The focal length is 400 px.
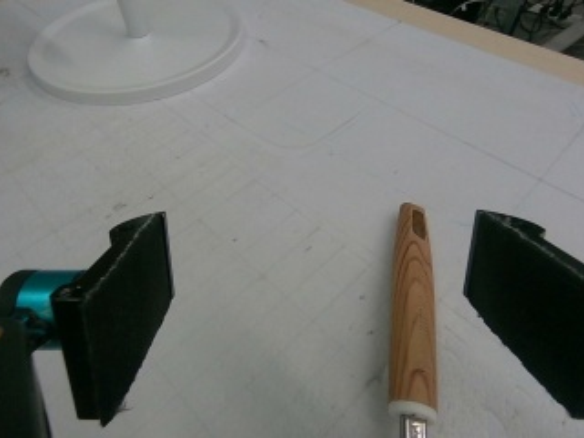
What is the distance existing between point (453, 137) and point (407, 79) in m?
0.081

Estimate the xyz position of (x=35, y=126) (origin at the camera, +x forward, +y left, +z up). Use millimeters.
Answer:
(306, 204, 73)

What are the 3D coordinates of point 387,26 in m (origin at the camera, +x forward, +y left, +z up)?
(0.405, -0.097, 0.196)

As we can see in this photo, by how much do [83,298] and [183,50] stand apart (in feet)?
1.149

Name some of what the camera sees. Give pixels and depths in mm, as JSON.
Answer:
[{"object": "handle", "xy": [415, 311], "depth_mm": 181}]

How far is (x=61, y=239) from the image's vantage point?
23.2 cm

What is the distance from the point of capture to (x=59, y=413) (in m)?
0.170

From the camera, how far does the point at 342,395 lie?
6.91 inches

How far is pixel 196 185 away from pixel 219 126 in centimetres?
6.3

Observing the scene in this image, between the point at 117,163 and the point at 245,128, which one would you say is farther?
the point at 245,128

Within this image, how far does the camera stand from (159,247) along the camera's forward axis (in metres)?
0.093

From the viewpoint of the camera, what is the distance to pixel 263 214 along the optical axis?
243 millimetres

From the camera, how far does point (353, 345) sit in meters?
0.190

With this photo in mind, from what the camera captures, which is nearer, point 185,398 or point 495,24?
point 185,398

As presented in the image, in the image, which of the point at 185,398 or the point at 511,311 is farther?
the point at 185,398

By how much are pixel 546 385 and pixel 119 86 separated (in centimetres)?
34.3

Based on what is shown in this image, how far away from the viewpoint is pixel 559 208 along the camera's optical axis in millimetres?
244

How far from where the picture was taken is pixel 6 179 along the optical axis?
0.877 feet
